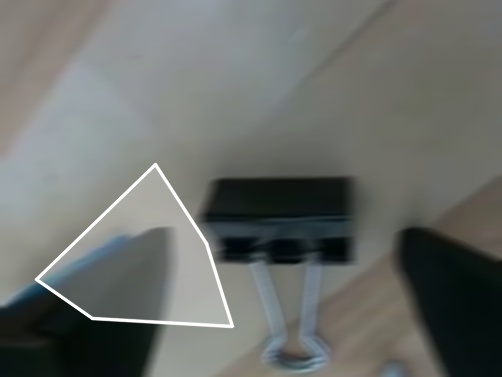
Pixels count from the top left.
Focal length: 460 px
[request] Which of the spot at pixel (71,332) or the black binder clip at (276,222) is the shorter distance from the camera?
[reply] The spot at pixel (71,332)
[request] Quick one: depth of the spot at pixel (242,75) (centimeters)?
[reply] 8.7 cm
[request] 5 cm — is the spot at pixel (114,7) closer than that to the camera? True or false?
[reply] False
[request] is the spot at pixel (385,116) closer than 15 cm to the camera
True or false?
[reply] True
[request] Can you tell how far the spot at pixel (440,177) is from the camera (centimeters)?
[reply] 8.6 cm
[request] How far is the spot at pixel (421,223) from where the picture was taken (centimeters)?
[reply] 9.1 cm
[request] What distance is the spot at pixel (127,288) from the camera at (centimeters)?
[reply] 7.9 cm
